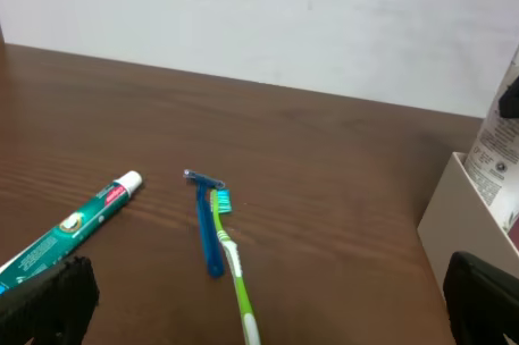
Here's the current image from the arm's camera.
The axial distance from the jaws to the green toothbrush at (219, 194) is 0.230 metres.
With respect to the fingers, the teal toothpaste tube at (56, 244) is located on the left.
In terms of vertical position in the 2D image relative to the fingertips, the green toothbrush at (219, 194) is further up.
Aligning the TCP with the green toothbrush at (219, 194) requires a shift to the left.
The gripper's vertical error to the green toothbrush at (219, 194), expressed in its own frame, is 0.131 metres down.
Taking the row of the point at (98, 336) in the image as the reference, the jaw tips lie above it.
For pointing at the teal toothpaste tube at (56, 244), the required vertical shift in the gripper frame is down.
